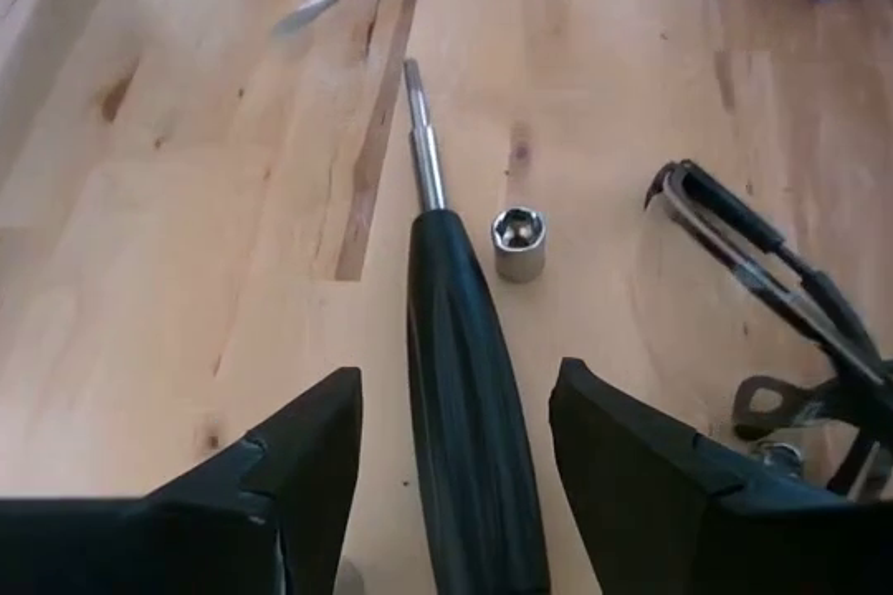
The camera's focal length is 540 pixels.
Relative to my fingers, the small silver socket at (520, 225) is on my right.
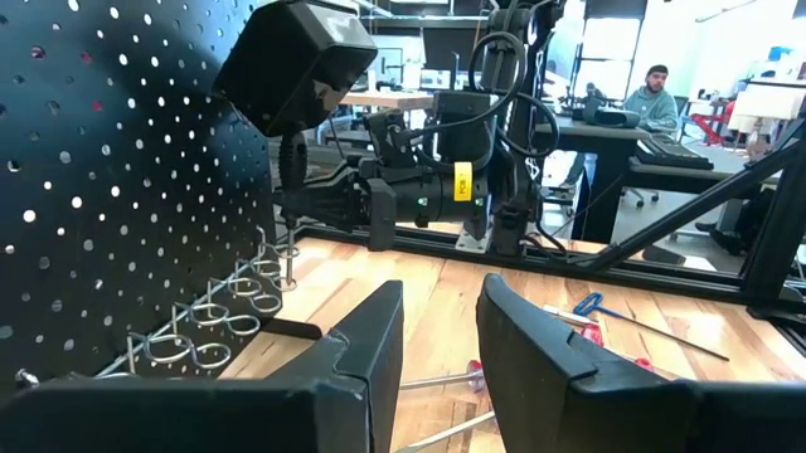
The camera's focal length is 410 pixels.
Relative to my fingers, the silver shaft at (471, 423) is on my right.
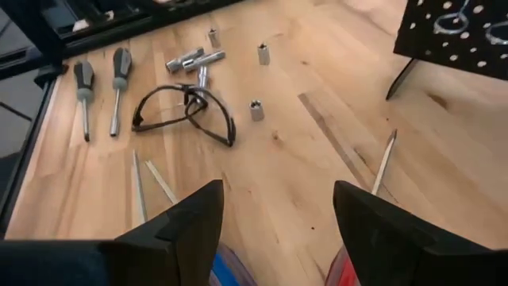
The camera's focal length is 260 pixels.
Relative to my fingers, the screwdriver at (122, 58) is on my left.
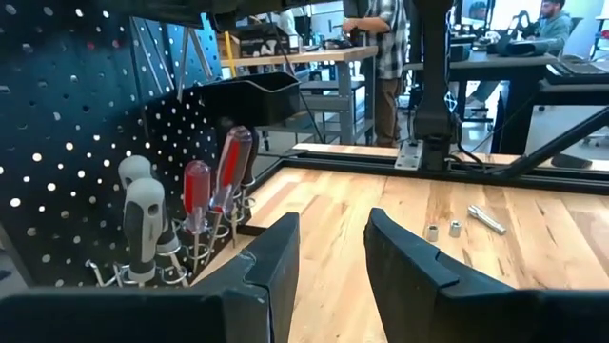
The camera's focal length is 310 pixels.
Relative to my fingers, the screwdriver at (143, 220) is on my left.
